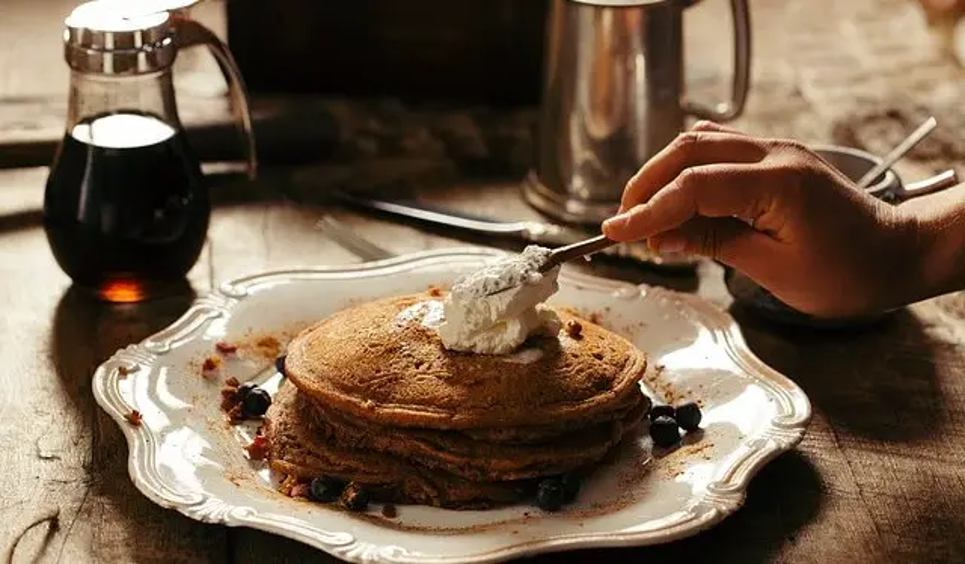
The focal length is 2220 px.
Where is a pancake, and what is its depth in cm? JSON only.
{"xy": [457, 385], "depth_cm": 82.8}
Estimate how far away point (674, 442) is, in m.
0.86
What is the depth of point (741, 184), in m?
0.86
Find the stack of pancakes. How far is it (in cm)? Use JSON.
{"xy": [448, 407], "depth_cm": 82.0}
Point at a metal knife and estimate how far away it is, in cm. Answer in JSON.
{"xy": [510, 228], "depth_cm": 105.6}
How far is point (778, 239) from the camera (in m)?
0.89
